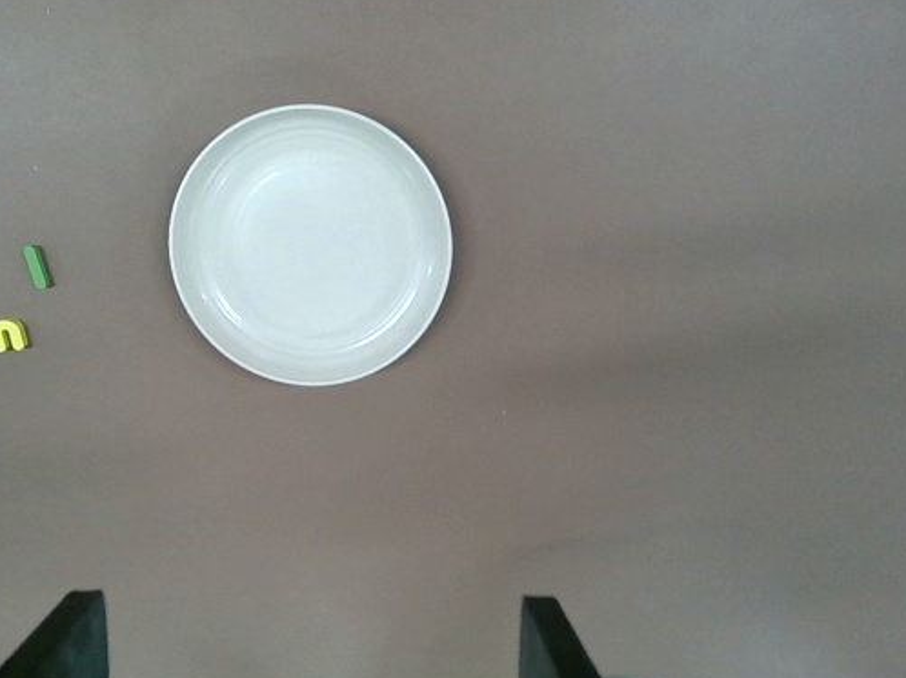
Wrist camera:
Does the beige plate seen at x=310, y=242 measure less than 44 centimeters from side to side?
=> Yes
